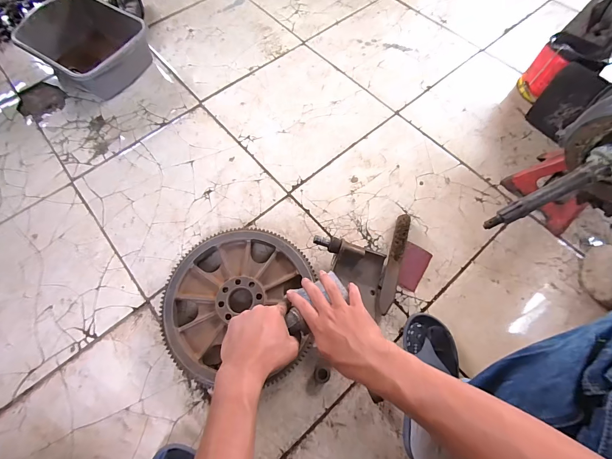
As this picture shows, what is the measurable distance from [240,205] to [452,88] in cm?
71.9

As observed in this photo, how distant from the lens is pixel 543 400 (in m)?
0.351

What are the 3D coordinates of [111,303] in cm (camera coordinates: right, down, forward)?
(-43.3, 16.3, 68.3)

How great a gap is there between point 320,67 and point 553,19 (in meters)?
0.778

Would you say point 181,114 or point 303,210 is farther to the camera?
point 181,114

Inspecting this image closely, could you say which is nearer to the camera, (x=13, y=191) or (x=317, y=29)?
(x=13, y=191)

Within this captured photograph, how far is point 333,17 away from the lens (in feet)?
3.440

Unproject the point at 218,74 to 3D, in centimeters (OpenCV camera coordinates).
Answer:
(-26.6, -46.9, 92.2)

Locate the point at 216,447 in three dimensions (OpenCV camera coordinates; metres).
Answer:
(-0.084, 0.201, 0.294)

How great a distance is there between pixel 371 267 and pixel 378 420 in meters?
0.294

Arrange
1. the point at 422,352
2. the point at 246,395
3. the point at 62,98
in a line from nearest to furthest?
1. the point at 246,395
2. the point at 422,352
3. the point at 62,98

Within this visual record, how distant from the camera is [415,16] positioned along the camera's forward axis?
1.064 meters

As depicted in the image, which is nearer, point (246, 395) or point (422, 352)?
point (246, 395)

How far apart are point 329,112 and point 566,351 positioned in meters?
0.739

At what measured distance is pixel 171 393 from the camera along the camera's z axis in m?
0.617

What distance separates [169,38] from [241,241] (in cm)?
77.2

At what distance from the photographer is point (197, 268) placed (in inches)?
26.63

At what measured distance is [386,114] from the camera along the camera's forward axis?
35.25 inches

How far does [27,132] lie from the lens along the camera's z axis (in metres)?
0.816

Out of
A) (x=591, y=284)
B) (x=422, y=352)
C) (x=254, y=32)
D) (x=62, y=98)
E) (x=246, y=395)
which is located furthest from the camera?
(x=254, y=32)

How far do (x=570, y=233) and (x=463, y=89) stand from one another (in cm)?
48.2

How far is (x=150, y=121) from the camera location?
0.857m

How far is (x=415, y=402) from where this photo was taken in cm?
29.8
